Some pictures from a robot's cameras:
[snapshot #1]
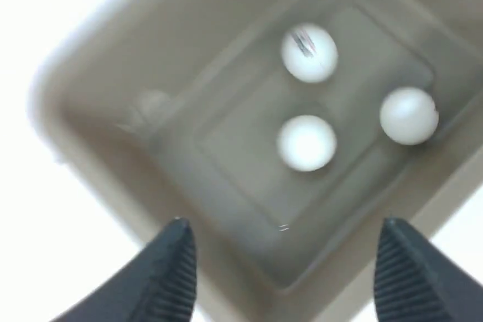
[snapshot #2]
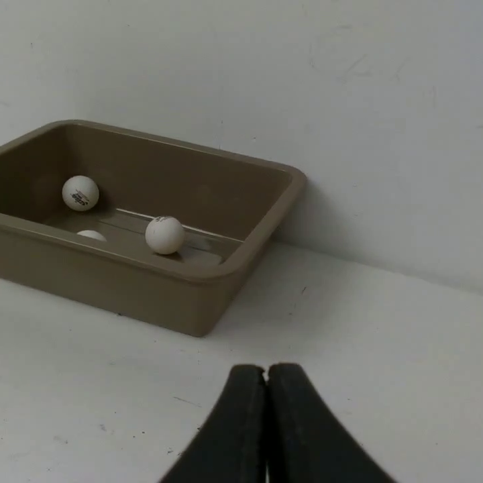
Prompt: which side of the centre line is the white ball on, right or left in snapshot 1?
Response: right

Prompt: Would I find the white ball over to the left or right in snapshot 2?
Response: left

